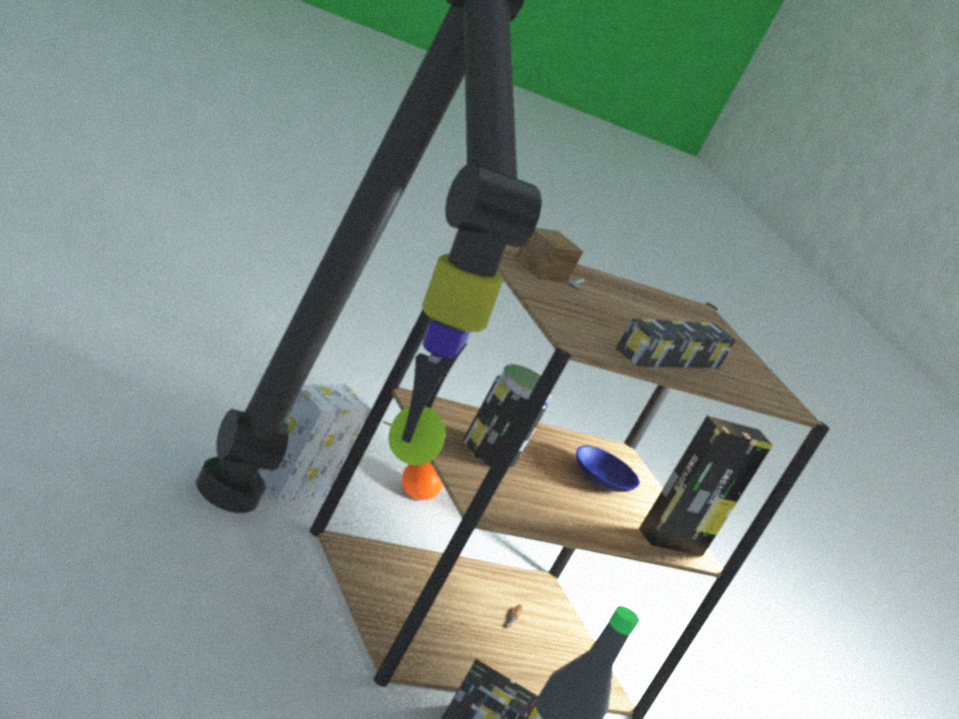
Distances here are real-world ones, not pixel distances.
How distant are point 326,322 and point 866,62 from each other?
3513 mm

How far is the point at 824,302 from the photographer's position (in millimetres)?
4757

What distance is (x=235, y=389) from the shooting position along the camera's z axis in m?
2.460

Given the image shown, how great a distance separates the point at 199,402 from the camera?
2368 millimetres

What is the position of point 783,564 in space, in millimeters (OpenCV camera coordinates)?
(554, 374, 2865)

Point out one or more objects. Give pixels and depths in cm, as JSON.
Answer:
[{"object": "bowl", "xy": [606, 469], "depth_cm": 218.2}, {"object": "box", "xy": [317, 440], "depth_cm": 220.3}]

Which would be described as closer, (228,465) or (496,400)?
(496,400)

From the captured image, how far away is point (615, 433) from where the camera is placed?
3.040 metres

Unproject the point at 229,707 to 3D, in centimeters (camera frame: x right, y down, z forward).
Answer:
(-28.2, 39.3, 177.6)

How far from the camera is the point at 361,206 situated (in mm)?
1966

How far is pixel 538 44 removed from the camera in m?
5.350

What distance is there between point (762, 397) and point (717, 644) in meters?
0.635

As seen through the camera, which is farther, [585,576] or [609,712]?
[585,576]

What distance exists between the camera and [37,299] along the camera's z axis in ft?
7.930

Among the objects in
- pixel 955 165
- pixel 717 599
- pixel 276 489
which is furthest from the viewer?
pixel 955 165

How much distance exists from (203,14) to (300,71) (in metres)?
0.321

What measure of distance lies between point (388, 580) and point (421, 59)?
3.184 metres

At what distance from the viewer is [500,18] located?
70.78 inches
